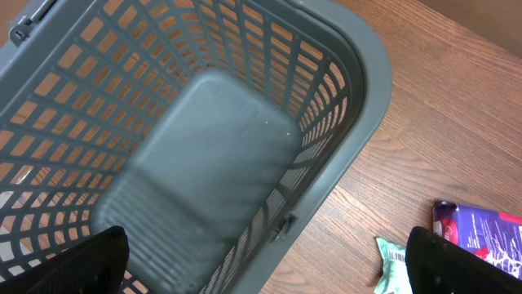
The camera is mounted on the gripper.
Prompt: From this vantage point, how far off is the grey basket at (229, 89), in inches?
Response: 18.7

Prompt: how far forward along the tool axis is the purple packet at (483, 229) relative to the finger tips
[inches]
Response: 8.6

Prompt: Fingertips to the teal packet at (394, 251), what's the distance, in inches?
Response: 1.8

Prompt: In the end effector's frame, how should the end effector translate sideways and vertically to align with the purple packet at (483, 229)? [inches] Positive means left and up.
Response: [-12.6, -7.9]

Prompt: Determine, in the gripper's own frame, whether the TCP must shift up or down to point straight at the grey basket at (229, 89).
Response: down

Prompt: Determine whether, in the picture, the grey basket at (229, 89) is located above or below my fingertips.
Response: above

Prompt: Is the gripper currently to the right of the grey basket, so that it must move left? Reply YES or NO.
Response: YES

